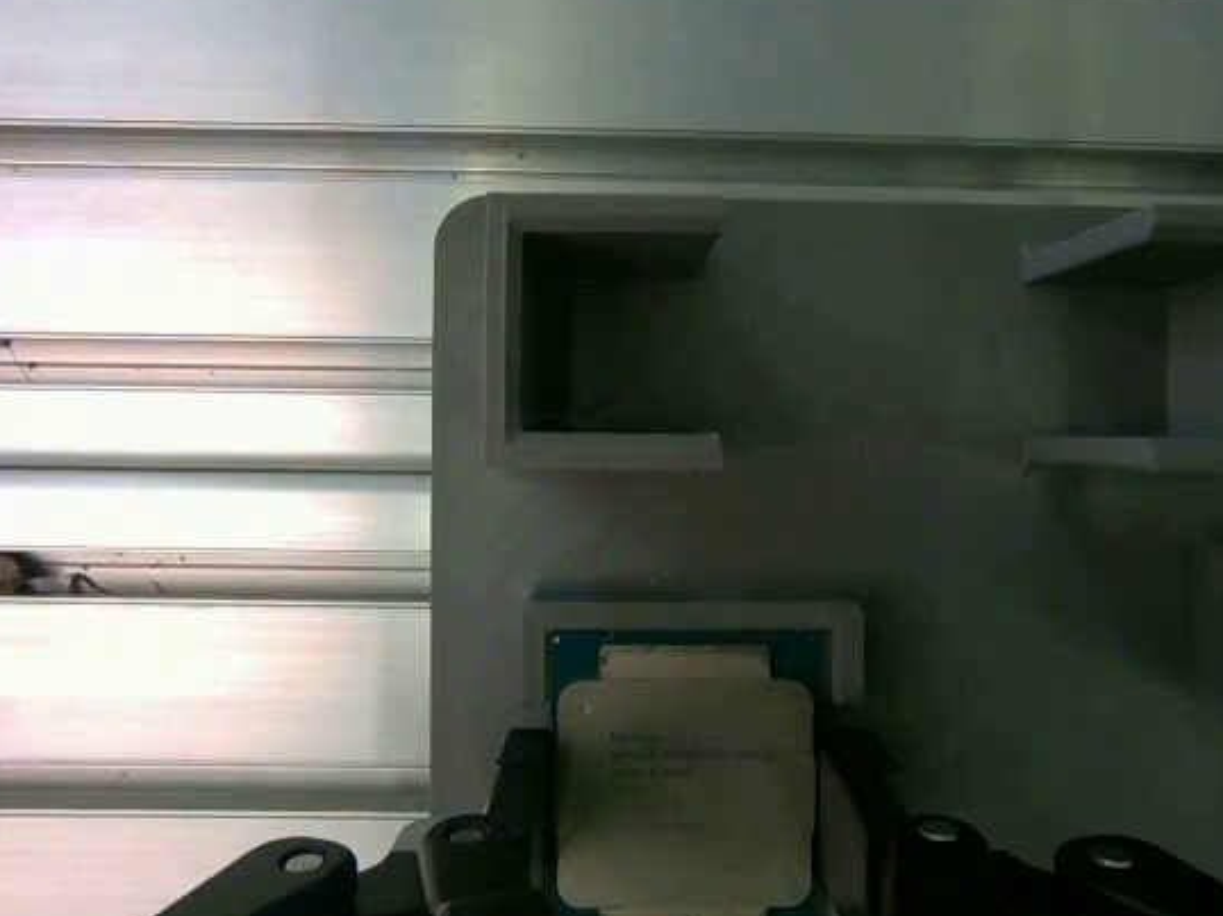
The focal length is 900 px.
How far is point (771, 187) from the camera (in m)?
0.172
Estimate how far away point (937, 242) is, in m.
0.164
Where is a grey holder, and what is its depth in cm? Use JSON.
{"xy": [569, 257], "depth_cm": 14.6}
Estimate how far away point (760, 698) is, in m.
0.151
